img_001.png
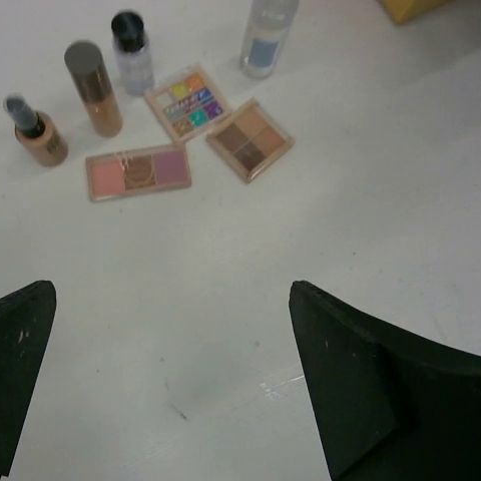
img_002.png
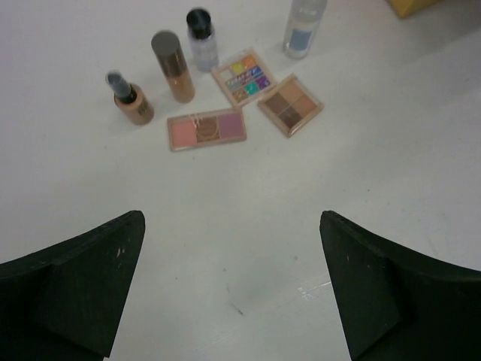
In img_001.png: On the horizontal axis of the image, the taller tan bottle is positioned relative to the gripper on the left.
